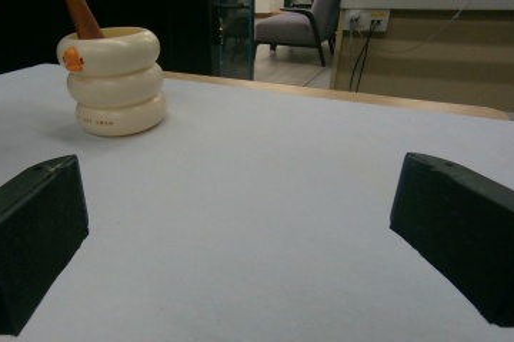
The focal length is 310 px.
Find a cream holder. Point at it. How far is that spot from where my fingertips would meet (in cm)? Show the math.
Where the fingertips would meet: pixel (241, 189), depth ≈ 11.2 cm
Cream holder: pixel (114, 77), depth ≈ 30.4 cm
Forward = object depth − fingertip depth = 30.4 − 11.2 = 19.2 cm
Right of the fingertips ≈ -10.8 cm
Down from the fingertips ≈ -9.8 cm
Total distance = √(forward² + right² + down²) = √(19.2² + (-10.8)² + (-9.8)²) = 24.1 cm
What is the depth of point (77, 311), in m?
0.16
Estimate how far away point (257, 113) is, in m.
0.38
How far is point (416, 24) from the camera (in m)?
1.22
